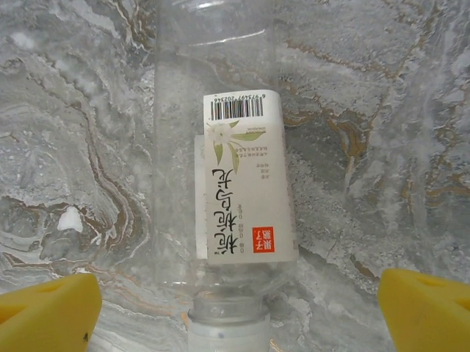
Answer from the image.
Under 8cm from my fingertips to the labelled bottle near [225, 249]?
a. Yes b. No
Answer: a
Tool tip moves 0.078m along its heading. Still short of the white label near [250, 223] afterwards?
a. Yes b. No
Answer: b
